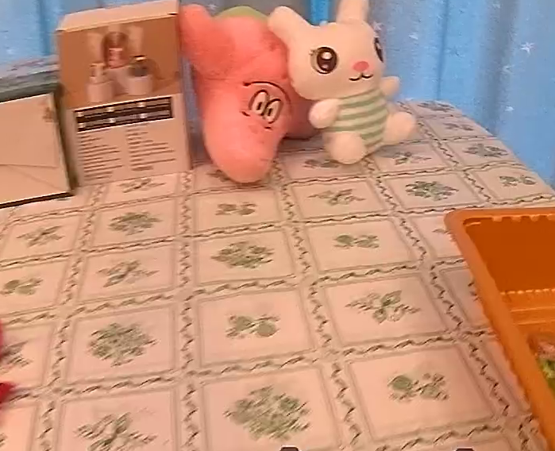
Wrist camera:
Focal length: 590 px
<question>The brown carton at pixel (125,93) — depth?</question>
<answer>629 mm.</answer>
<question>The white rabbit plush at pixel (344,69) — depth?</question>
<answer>626 mm.</answer>
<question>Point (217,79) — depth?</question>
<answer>660 mm.</answer>
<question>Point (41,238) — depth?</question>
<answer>574 mm.</answer>
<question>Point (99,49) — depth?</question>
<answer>601 mm.</answer>
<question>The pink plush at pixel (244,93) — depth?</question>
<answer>655 mm.</answer>
